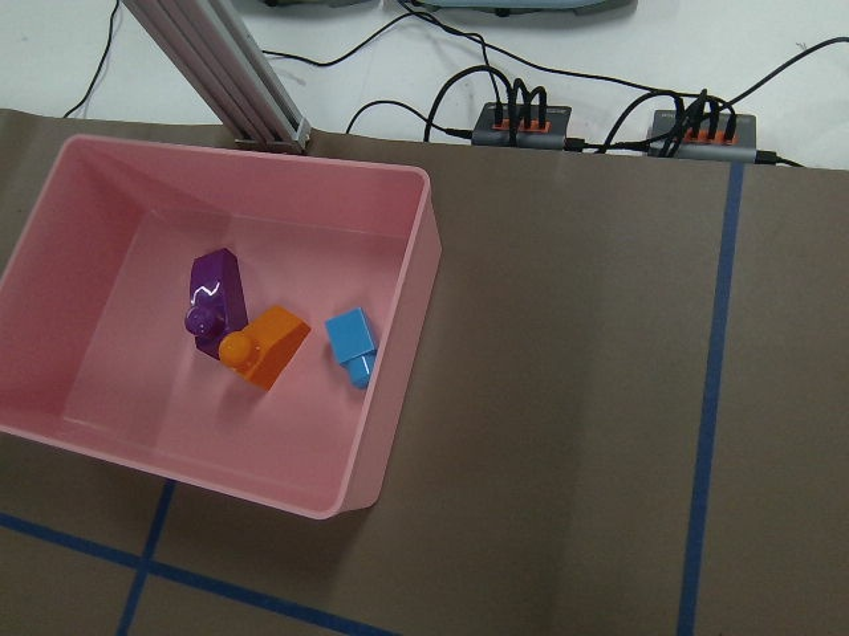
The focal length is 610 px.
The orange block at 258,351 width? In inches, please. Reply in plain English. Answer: About 1.7 inches across.
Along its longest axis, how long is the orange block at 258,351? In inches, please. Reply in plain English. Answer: My estimate is 2.5 inches.
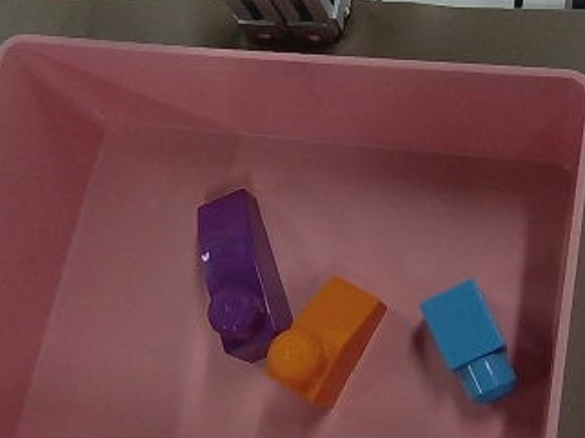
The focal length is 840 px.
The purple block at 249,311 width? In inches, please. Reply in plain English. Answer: About 1.5 inches across.
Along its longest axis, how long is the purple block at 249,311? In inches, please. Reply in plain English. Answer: My estimate is 3.7 inches.
